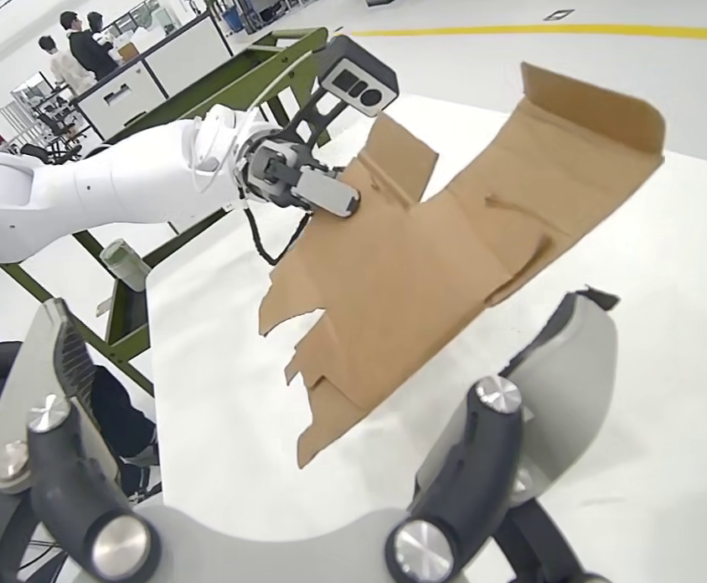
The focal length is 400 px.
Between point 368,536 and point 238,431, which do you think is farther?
point 238,431

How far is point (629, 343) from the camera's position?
0.321 metres

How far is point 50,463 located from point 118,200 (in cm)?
41.7

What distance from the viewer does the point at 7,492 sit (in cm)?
6.5

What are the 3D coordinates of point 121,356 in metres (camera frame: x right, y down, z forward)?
(-0.479, 0.138, 0.767)

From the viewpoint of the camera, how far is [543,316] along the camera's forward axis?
1.189 feet

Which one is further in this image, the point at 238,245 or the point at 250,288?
the point at 238,245

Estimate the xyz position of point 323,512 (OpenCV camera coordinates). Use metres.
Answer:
(-0.026, 0.174, 0.319)

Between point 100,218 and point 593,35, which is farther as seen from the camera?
point 593,35

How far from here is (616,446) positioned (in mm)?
281

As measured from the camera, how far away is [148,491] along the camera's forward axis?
90.8 centimetres

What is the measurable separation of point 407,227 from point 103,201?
0.349m

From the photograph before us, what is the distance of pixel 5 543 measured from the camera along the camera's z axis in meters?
0.062

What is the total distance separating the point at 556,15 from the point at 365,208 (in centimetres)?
292.1

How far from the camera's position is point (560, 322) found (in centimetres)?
9.3

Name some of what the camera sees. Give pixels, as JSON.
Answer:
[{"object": "carton", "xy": [438, 241]}]

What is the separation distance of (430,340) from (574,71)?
7.349 feet

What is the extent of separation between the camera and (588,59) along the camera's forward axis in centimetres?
197.7
